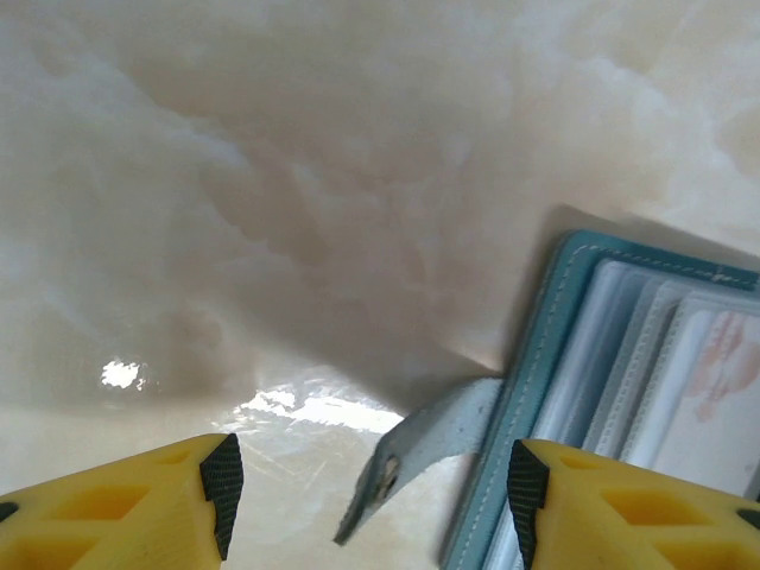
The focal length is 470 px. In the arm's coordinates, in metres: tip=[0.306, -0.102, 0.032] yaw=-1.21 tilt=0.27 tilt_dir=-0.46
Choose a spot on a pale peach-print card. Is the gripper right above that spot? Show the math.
Pale peach-print card: at (710, 445)
Going straight down, the gripper lands at: (359, 407)
Error right in the picture ≈ 0.086 m
Error up in the picture ≈ -0.010 m
Picture right, in the arm's axes = (cos(yaw), sin(yaw)) = (cos(-1.21), sin(-1.21)) = (0.353, -0.936)
Picture up, in the arm's axes = (-sin(yaw), cos(yaw)) = (0.936, 0.353)
Move = error right × picture right + error up × picture up = 0.086 × (0.353, -0.936) + (-0.010) × (0.936, 0.353) = (0.021, -0.084) m
Target = tip + move = (0.306, -0.102) + (0.021, -0.084) = (0.327, -0.186) m
Length of the move = √(0.021² + (-0.084)²) = 0.087 m
Lined up (within 0.02 m)? 0.087 ≥ 0.02, so no
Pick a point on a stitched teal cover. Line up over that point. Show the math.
Stitched teal cover: at (582, 249)
Going straight down, the gripper lands at: (359, 407)
Error right in the picture ≈ 0.049 m
Error up in the picture ≈ 0.039 m
Picture right, in the arm's axes = (cos(yaw), sin(yaw)) = (cos(-1.21), sin(-1.21)) = (0.353, -0.936)
Picture up, in the arm's axes = (-sin(yaw), cos(yaw)) = (0.936, 0.353)
Move = error right × picture right + error up × picture up = 0.049 × (0.353, -0.936) + 0.039 × (0.936, 0.353) = (0.054, -0.032) m
Target = tip + move = (0.306, -0.102) + (0.054, -0.032) = (0.360, -0.134) m
Length of the move = √(0.054² + (-0.032)²) = 0.063 m
Lined up before the move (within 0.02 m)? 0.063 ≥ 0.02, so no
